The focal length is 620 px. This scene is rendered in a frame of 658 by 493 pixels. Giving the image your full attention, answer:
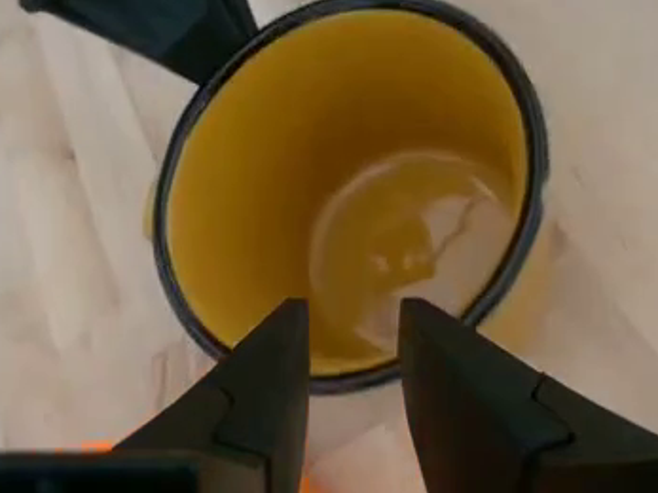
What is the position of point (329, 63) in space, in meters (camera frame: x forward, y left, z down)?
(0.194, 0.000, -0.058)

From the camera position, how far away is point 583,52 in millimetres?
244

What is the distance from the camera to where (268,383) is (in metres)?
0.073

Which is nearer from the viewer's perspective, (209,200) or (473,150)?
(209,200)

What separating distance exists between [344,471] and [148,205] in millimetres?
164

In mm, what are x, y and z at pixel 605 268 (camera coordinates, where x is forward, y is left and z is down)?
(219, -96, 7)

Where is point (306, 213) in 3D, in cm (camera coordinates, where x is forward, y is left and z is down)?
(23.4, 0.9, -1.3)

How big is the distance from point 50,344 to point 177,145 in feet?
0.597

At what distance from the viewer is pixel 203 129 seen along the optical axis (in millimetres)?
191

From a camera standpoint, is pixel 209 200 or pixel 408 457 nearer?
pixel 209 200

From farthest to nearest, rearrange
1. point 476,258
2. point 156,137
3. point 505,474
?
point 156,137, point 476,258, point 505,474

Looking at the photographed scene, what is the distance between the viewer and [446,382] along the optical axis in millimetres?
84

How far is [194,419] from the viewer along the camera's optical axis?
6.4cm

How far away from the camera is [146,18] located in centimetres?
19.5

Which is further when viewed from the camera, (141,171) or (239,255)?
(141,171)

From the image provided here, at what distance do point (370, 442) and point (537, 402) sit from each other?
6.86 inches

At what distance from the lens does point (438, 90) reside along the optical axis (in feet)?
0.643

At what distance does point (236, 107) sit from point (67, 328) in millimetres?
182

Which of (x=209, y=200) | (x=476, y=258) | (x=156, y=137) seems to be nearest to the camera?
(x=209, y=200)

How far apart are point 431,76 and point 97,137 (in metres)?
0.227

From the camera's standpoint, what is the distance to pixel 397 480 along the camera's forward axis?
0.228 m

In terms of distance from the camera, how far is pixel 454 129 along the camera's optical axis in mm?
216

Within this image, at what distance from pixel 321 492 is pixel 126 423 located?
10.2cm
